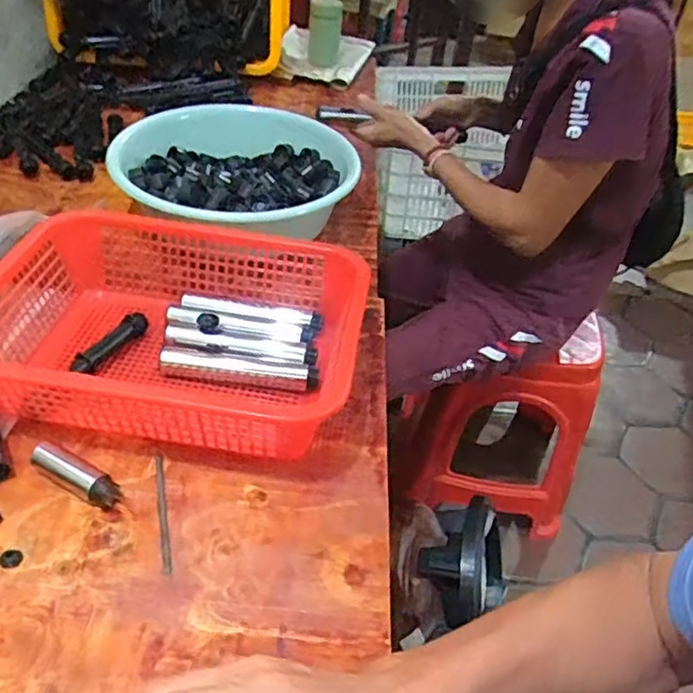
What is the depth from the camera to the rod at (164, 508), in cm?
50.3
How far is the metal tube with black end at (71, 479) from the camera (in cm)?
50.6
